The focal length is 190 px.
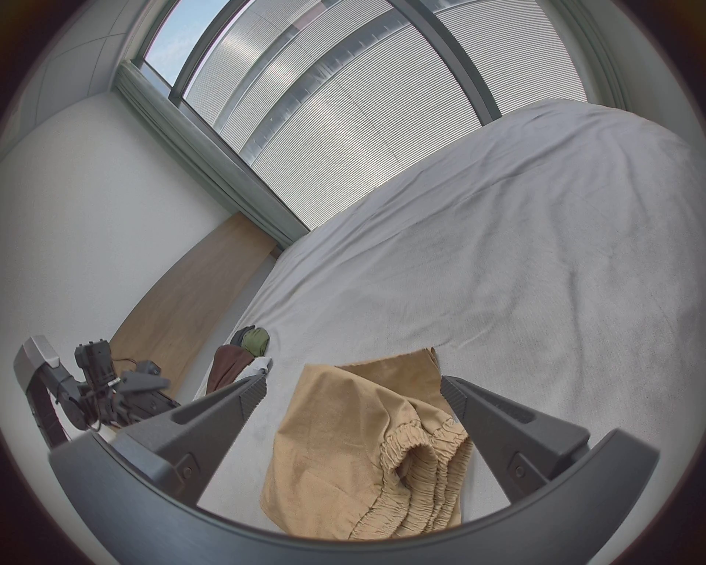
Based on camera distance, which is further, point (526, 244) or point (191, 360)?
point (191, 360)

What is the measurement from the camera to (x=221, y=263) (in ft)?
3.362

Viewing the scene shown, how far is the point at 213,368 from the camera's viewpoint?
0.528 metres

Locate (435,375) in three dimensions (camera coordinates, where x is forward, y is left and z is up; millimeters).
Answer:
(166, -81, -90)

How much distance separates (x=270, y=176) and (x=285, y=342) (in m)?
1.228

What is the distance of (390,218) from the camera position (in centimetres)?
54.8

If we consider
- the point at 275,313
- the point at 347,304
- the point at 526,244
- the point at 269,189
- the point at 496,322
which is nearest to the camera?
the point at 496,322

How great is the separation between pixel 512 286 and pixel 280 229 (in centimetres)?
138.1

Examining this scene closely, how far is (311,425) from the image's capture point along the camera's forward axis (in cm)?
19.0

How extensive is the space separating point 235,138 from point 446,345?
1656 millimetres

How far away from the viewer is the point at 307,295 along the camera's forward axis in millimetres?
552

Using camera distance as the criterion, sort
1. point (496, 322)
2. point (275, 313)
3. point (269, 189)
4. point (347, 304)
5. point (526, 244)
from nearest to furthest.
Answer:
1. point (496, 322)
2. point (526, 244)
3. point (347, 304)
4. point (275, 313)
5. point (269, 189)

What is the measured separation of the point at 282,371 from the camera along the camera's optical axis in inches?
15.19

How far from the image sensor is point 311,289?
1.860 ft

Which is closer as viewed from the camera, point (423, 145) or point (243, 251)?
point (423, 145)

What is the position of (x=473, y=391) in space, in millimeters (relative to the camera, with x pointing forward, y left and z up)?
(64, -50, -45)

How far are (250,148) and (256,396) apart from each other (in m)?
1.545

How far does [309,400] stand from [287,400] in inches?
5.98

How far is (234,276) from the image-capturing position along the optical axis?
1.062 metres

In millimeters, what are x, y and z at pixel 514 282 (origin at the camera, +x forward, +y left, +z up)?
(184, -193, 0)

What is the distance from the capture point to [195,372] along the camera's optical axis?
0.709 m

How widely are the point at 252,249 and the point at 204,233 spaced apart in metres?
0.354

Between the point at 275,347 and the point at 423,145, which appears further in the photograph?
the point at 423,145
